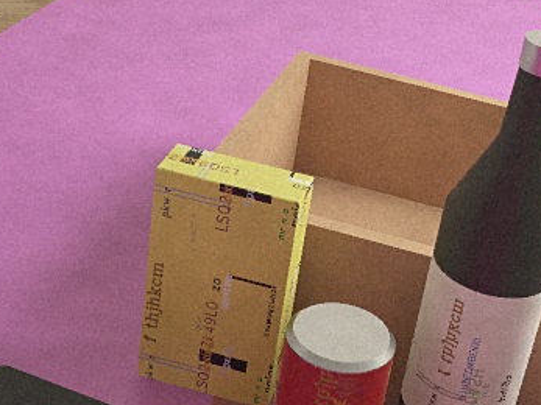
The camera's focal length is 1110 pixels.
* **pixel <491, 120> vs the bottle at <488, 282> farther:** pixel <491, 120>
* **more distant: pixel <460, 119> or pixel <292, 239>:** pixel <460, 119>
* **pixel <376, 140> depth from viewpoint:** 1040 millimeters
* **real distance the bottle at <488, 282> to pixel <460, 119>:** 373 millimeters
* **pixel <127, 293> distance from lens:** 877 millimeters
* **pixel <499, 116> camera distance:** 991 millimeters
* **pixel <420, 211> depth from viewpoint:** 1041 millimeters
